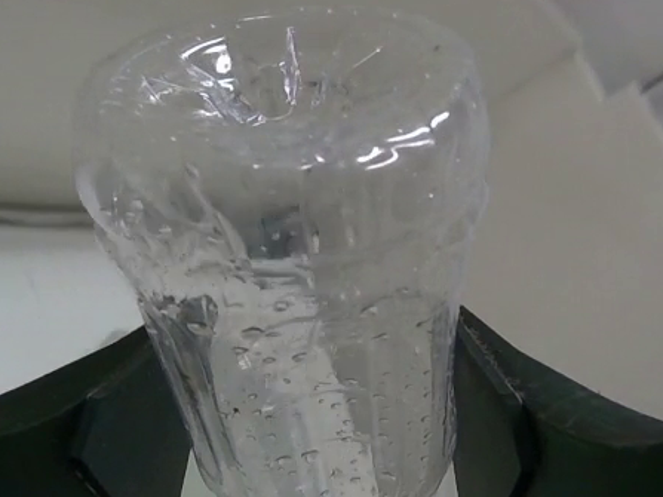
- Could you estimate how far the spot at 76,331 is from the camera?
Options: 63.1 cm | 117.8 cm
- 63.1 cm
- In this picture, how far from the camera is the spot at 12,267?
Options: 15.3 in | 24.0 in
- 24.0 in
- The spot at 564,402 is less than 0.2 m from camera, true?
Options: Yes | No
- Yes
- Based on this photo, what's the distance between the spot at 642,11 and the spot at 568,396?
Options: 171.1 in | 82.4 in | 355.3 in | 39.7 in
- 39.7 in
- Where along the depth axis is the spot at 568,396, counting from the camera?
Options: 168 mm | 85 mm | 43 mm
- 85 mm
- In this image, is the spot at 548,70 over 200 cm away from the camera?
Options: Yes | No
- No
